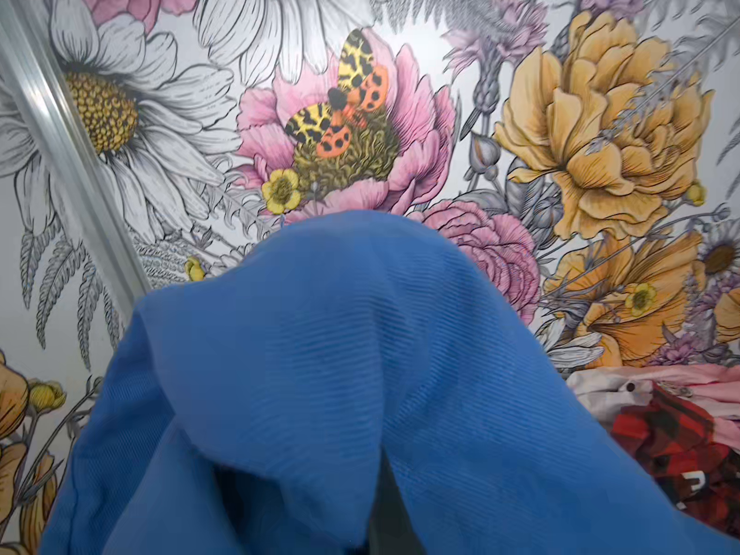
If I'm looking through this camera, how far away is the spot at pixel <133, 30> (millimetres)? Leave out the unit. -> 349
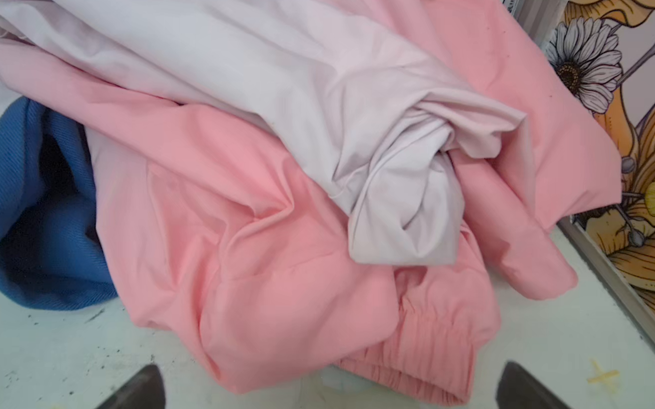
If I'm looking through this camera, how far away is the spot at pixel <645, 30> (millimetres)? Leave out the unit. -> 289
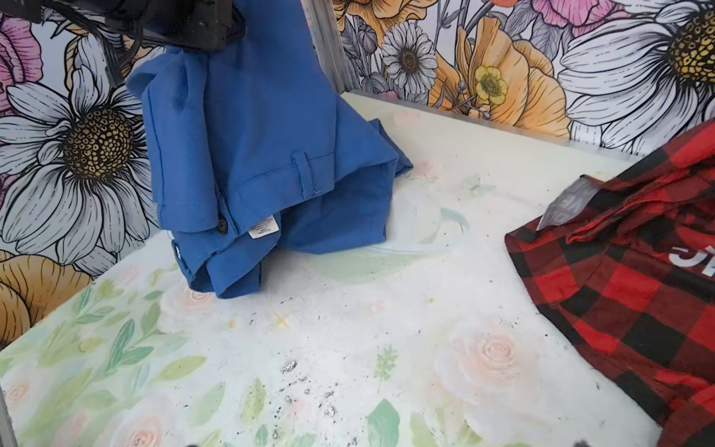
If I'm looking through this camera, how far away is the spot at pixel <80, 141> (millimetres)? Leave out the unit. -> 565
